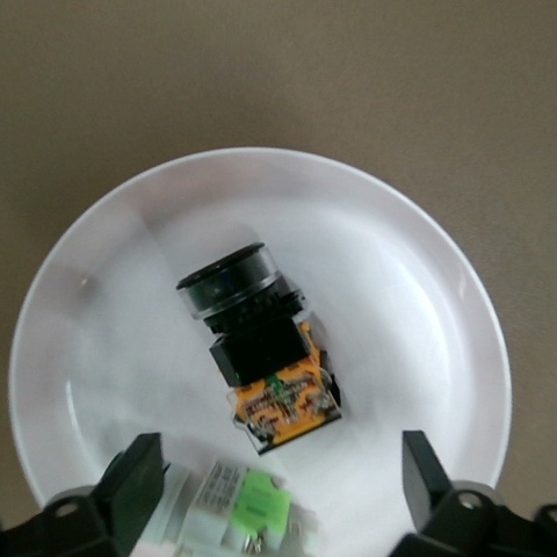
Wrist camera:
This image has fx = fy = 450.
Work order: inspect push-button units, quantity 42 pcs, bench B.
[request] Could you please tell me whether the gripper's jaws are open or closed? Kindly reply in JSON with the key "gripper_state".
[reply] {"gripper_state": "open"}
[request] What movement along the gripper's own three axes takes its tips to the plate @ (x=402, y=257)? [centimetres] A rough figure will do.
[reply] Right 4 cm, up 7 cm, forward 1 cm.
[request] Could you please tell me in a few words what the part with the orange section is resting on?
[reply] On a white plate.
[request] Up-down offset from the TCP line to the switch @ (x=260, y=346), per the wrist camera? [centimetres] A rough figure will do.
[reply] Up 4 cm.
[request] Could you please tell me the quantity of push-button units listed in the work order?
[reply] The work order lists 42 pcs.
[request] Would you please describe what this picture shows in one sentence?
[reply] A round white plate on a brownish surface holds a black and orange electrical component and a partly visible white and green one, with two black gripper jaws at the bottom edge.
